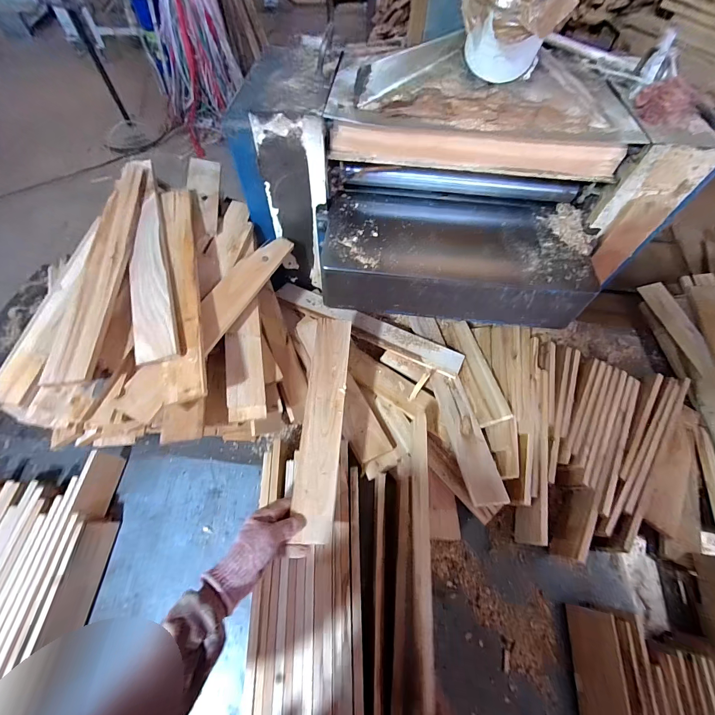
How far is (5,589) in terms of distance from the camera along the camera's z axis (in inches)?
20.41

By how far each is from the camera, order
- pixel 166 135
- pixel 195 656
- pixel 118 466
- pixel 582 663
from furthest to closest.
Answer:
pixel 166 135 > pixel 118 466 > pixel 582 663 > pixel 195 656

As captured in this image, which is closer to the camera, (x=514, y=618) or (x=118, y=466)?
(x=514, y=618)

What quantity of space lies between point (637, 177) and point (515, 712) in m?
0.916

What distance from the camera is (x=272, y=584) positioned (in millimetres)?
522

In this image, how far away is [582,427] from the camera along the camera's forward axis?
67.2cm

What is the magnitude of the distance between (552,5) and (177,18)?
2563mm

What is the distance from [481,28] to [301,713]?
0.991 meters

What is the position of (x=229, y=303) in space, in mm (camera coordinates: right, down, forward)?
(-252, -106, 634)

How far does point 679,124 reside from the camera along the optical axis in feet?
1.828

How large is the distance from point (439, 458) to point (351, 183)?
611 mm

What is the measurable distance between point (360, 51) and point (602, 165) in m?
0.543

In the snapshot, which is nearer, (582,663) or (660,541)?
(582,663)

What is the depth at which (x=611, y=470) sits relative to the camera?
62.9cm

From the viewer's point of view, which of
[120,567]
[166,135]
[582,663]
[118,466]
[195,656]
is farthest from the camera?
[166,135]

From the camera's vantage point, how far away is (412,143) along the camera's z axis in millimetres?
593

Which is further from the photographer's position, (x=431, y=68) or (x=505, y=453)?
(x=505, y=453)

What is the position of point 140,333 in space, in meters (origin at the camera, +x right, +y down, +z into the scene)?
(-0.367, -0.040, 0.546)

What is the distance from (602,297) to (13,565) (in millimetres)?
2164

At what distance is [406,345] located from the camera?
2.533 feet

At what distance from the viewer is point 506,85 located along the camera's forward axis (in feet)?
1.709

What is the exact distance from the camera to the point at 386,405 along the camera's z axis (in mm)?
712

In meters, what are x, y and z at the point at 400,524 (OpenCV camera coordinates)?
(0.077, 0.295, 0.570)
